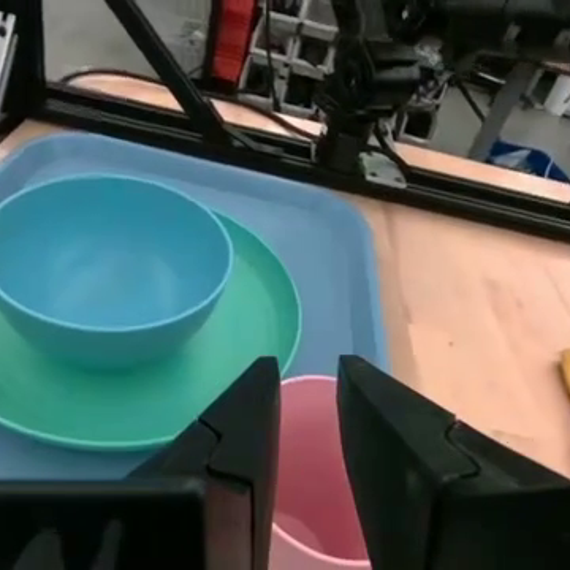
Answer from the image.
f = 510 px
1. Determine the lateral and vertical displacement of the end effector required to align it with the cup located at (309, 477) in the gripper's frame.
right: 1.7 centimeters; down: 12.9 centimeters
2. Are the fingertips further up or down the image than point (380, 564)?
up
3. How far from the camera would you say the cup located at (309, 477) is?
~26.4 centimeters
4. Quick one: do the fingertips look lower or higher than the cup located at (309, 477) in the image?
higher
